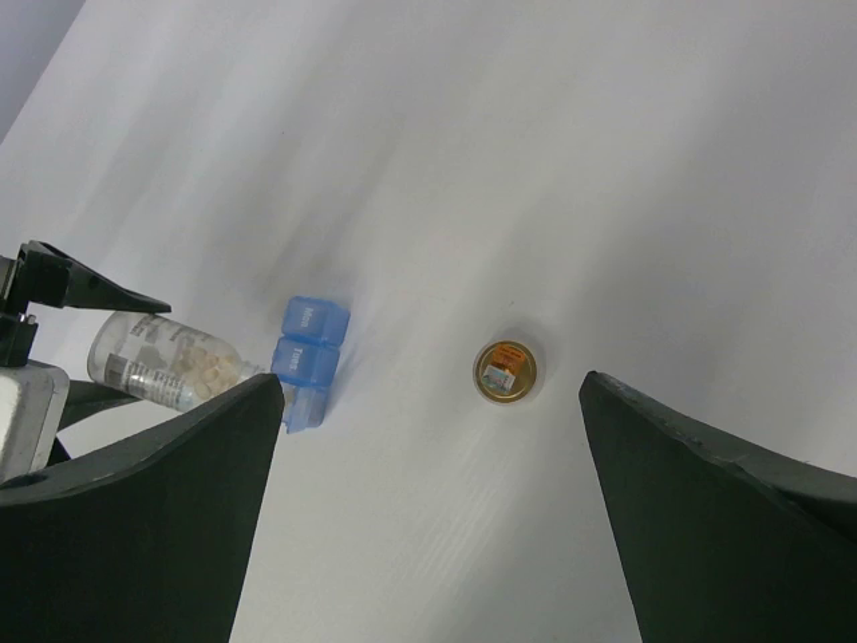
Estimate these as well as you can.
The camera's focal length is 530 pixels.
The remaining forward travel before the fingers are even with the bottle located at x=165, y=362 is 3.7 inches.
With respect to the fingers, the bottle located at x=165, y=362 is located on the left.
